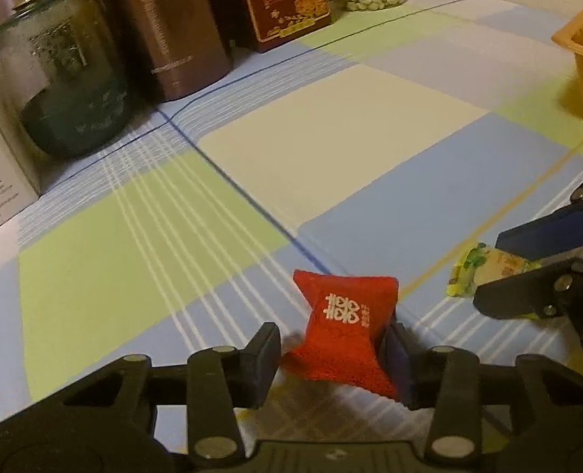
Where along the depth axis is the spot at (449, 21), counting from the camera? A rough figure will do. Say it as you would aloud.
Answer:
Sixteen inches.
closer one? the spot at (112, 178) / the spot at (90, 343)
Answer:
The spot at (90, 343).
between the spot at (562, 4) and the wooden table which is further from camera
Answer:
No wooden table in this image.
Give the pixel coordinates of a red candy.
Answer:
(343, 332)
